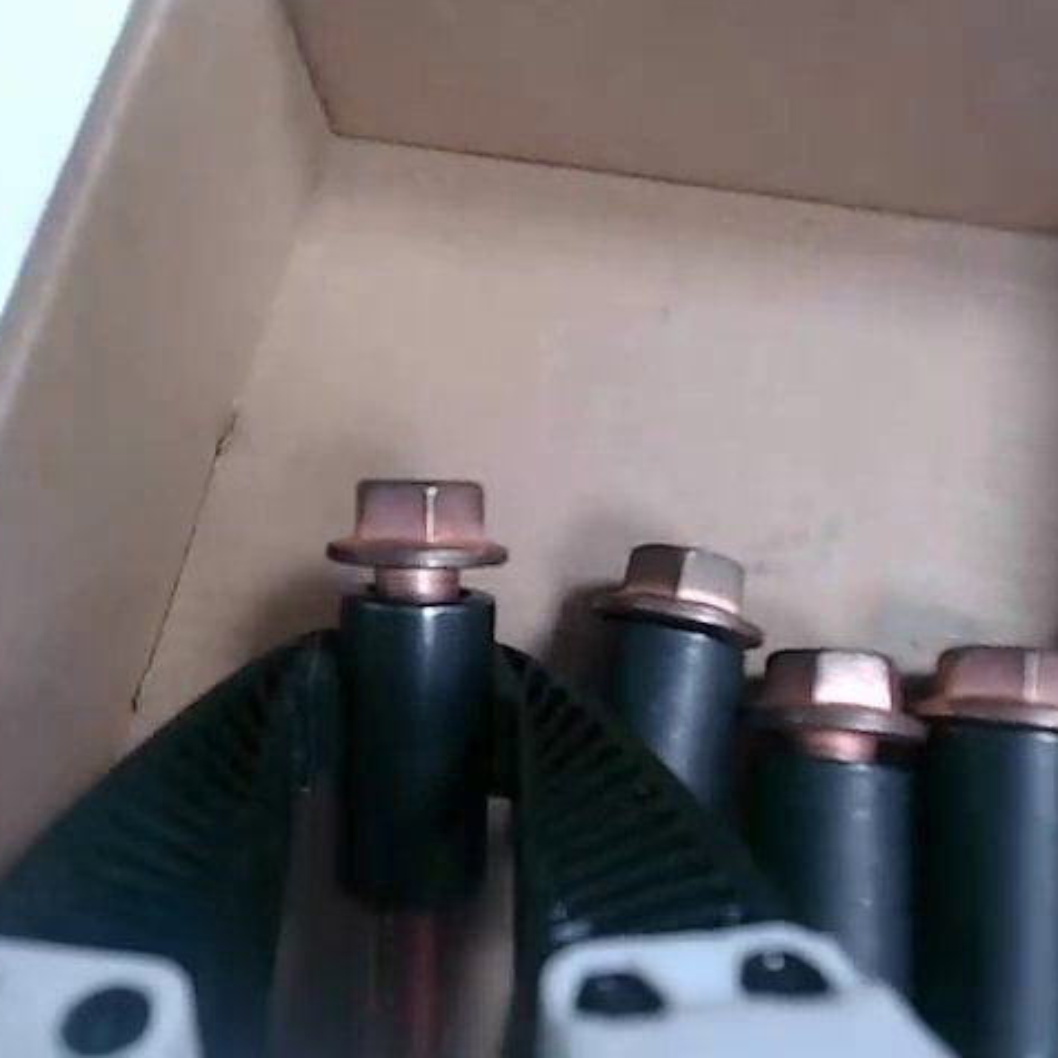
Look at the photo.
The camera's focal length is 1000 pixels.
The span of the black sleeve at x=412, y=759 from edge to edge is 0.019m.
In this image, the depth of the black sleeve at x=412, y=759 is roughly 0.121m.
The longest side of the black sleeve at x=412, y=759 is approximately 0.036m.
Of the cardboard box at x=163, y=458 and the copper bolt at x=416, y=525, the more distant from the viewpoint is the cardboard box.
